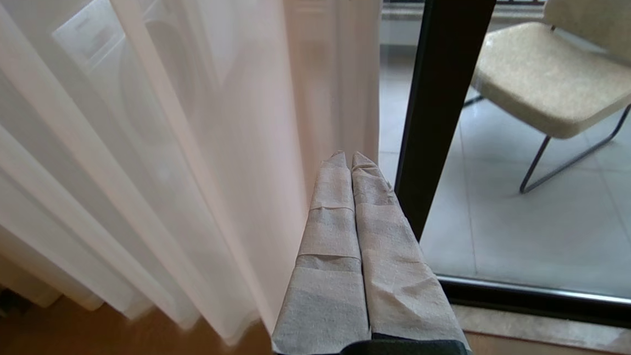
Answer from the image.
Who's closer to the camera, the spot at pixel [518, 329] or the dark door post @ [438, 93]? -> dark door post @ [438, 93]
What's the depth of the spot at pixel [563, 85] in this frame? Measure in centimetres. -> 116.1
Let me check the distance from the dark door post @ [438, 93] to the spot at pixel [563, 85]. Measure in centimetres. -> 87.9
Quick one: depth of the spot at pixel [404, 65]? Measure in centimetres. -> 173.7
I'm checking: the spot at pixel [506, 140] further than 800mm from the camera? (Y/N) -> Y.
